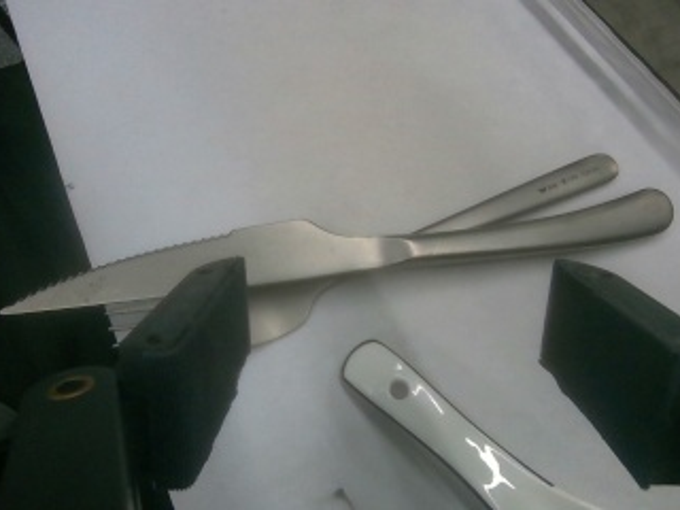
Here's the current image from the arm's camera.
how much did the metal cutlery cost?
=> can't tell from the photo
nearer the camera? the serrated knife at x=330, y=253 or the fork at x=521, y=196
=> the serrated knife
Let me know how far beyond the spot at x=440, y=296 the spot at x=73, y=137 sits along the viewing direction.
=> ~1.0 inches
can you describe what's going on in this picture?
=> some metal cutlery lies crossed on a plain white surface, with a glossy white handle-shaped item near the bottom. dark gripper fingers reach in from the left and right sides.
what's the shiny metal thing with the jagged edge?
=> it's a serrated knife.
